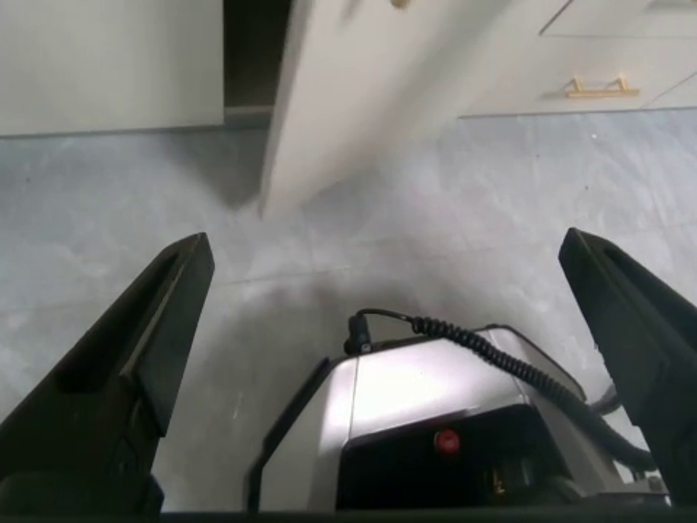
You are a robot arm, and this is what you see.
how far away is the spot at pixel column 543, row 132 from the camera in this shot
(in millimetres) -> Approx. 985 mm.
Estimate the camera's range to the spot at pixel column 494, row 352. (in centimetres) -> Approx. 58 cm.
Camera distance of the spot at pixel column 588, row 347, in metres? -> Approx. 0.90 m.
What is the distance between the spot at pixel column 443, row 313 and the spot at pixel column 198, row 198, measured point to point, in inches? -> Approx. 18 in.
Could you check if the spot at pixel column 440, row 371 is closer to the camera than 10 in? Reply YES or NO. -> NO.
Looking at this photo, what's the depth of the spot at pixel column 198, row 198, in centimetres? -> Approx. 78 cm.
